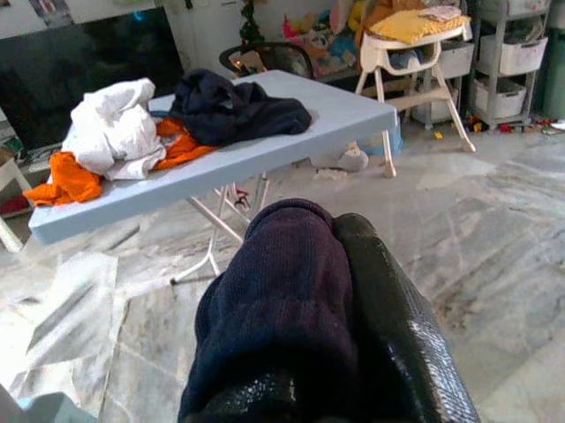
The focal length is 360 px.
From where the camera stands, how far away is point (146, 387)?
110.0cm

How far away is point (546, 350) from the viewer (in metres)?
1.003

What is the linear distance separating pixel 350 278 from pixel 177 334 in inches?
51.72

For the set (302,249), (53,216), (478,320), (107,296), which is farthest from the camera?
(107,296)

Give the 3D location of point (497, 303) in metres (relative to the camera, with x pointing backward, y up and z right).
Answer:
(-1.150, -0.316, 0.691)

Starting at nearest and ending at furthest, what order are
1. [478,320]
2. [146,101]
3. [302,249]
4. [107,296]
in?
1. [302,249]
2. [146,101]
3. [478,320]
4. [107,296]

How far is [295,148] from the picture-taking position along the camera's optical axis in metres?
0.740

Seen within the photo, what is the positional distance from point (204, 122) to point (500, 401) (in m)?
1.000

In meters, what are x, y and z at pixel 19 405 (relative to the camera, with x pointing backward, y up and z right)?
(-0.751, -0.421, -0.554)

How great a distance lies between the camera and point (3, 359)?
1.266 m

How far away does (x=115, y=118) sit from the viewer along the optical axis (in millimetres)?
745

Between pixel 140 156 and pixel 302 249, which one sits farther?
pixel 140 156

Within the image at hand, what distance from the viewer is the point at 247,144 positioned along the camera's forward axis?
765mm

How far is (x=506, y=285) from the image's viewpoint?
1203mm

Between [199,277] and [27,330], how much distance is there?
66.9cm

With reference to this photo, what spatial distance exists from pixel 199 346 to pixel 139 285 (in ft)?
5.071

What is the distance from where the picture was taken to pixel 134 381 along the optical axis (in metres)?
1.123

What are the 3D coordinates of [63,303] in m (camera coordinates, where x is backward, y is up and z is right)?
(-1.457, -0.401, -0.904)

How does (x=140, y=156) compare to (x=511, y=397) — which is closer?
(x=140, y=156)

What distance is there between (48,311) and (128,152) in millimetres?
1104

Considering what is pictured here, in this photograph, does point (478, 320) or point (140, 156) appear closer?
point (140, 156)

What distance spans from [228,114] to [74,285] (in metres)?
1.231

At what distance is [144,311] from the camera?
1354mm
